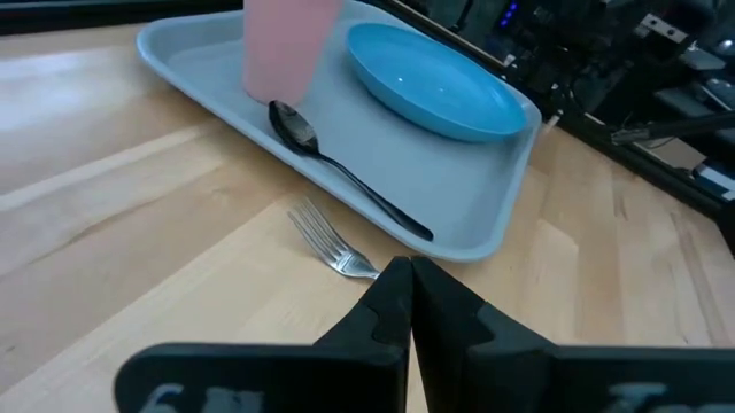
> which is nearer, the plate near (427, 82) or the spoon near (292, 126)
The spoon
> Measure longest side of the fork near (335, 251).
0.069 m
